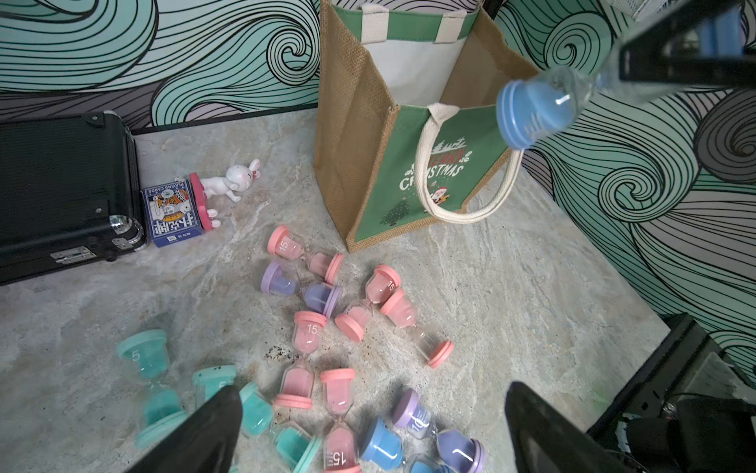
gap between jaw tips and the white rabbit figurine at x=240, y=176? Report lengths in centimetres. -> 40.3 centimetres.
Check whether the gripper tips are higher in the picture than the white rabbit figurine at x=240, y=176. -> No.
